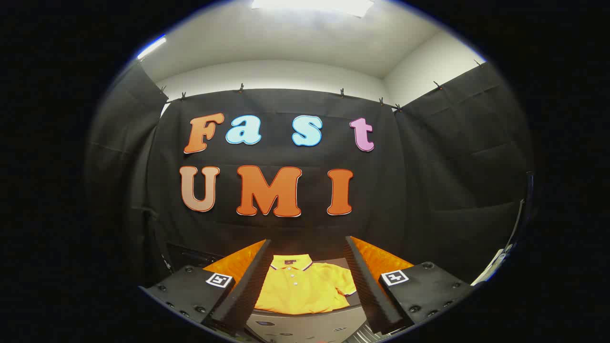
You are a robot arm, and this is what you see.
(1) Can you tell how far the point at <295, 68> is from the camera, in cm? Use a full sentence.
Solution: Along the camera's viewing axis, the point at <295, 68> is 135.0 cm out.
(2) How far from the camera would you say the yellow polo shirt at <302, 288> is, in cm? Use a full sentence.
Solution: Measured from the camera, the yellow polo shirt at <302, 288> is 29.6 cm away.
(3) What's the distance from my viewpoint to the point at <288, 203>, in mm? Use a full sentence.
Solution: From the lens, the point at <288, 203> is about 854 mm away.
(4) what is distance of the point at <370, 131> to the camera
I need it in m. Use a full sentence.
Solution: In this image, the depth of the point at <370, 131> is roughly 0.969 m.
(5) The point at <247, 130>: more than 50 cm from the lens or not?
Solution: Yes
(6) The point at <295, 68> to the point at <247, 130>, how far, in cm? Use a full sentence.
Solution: The estimated distance from the point at <247, 130> to the point at <295, 68> is 118.5 cm.
